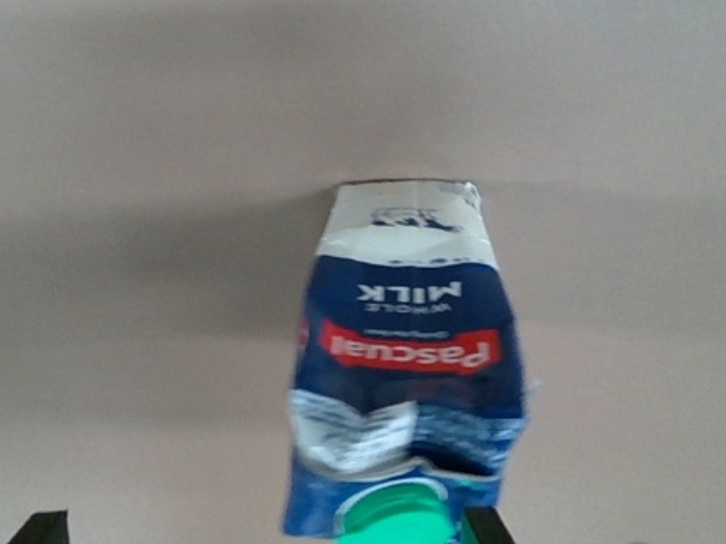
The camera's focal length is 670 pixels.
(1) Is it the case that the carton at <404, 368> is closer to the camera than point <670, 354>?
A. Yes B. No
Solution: A. Yes
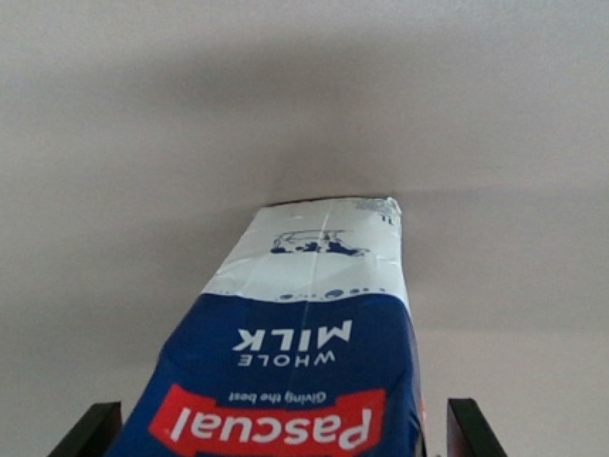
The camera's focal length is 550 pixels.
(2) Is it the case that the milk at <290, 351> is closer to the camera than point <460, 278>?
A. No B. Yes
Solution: B. Yes
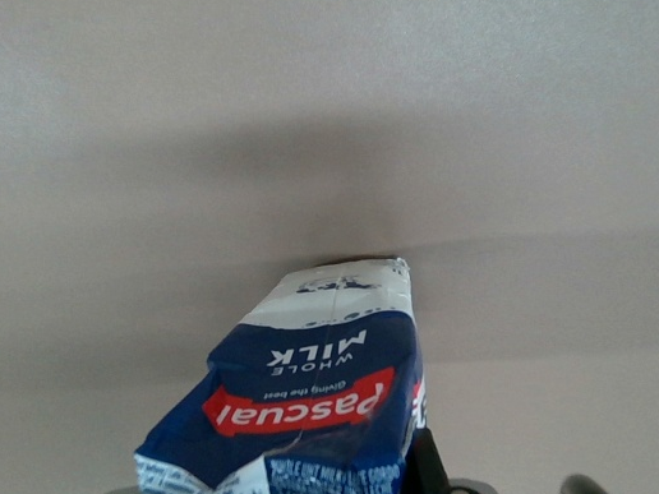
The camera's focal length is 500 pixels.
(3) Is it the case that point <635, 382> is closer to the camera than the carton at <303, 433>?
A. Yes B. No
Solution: B. No
